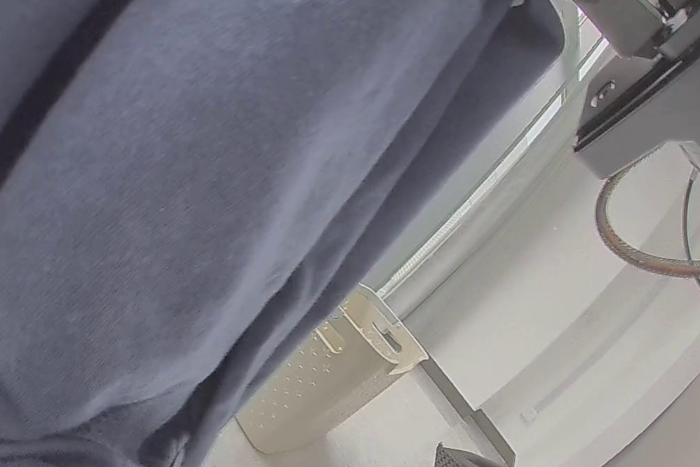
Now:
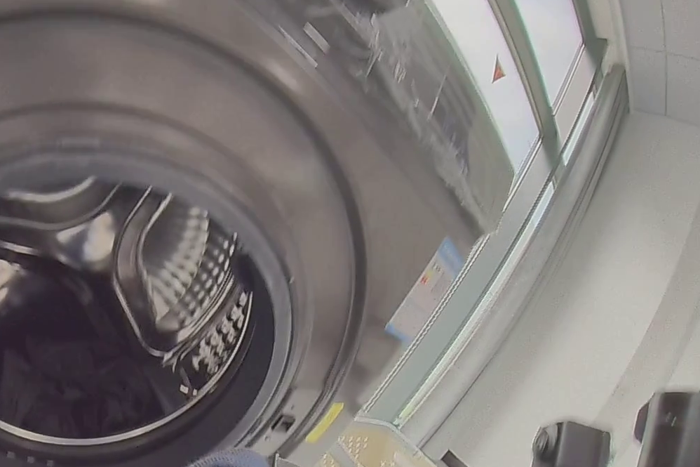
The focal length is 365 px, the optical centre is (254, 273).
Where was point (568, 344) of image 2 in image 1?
[549, 255]
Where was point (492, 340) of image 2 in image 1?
[476, 235]
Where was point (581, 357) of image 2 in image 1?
[559, 270]
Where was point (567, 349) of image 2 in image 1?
[548, 260]
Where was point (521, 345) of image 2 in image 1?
[503, 247]
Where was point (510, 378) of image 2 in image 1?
[487, 276]
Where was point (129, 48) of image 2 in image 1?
out of view
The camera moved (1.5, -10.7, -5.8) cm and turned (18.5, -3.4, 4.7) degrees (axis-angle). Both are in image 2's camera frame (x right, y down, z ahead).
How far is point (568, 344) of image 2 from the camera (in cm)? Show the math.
Match in image 1: (549, 255)
Lens distortion: too large to triangulate
Depth ≈ 169.9 cm
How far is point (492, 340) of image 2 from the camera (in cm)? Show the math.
Match in image 1: (476, 235)
Lens distortion: too large to triangulate
Depth ≈ 183.1 cm
